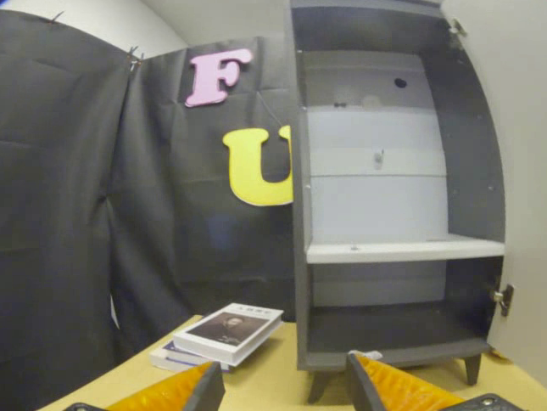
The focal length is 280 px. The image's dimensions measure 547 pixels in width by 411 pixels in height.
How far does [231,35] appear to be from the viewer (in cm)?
228.7

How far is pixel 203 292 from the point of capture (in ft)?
3.362

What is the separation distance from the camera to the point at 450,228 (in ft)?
2.054

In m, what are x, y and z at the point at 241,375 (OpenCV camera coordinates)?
(-0.083, 0.465, 0.534)

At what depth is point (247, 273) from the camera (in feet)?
3.276

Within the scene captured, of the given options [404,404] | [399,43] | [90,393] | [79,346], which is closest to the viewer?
[404,404]

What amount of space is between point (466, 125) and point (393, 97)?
0.265 m

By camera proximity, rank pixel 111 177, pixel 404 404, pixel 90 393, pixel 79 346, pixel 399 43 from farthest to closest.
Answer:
pixel 111 177
pixel 79 346
pixel 399 43
pixel 90 393
pixel 404 404

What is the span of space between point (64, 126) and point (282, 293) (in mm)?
1171

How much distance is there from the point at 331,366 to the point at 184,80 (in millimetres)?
1342

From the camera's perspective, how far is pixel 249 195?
1.005 m

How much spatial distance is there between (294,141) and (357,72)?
50.9 cm

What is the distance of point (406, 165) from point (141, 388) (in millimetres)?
944

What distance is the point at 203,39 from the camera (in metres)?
2.331

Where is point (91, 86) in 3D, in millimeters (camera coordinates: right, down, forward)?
(-837, -651, 932)

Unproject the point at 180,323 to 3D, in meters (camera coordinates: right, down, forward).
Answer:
(-0.416, 0.578, 1.033)

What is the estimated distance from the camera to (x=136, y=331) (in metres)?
1.018

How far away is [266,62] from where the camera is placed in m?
1.093

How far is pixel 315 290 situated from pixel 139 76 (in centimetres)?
138.1

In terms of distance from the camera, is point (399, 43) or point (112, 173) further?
point (112, 173)

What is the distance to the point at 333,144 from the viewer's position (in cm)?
71.4

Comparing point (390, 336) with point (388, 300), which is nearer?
point (390, 336)

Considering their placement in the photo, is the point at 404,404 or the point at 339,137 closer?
the point at 404,404
